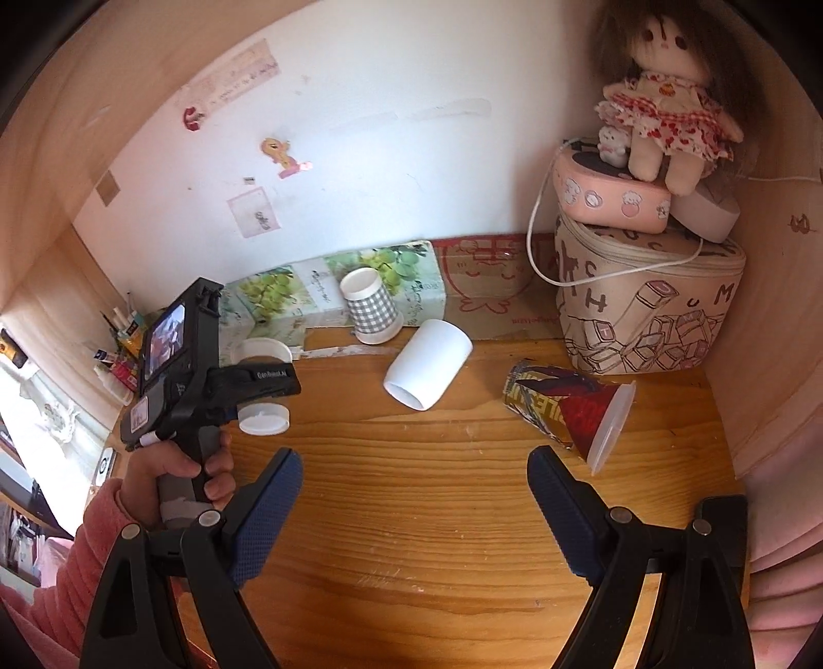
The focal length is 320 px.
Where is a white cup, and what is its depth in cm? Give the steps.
Position in the image: (418, 377)
Edges: (401, 402), (454, 326)
Size in the image = √((454 − 401)² + (402 − 326)²) = 93 px
Physical size ≈ 10.0 cm
Depth = focal length × physical size / size in the image = 320 × 10.0 / 93 = 34.4 cm
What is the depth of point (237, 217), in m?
0.372
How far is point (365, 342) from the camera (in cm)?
43.0
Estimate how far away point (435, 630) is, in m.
0.201
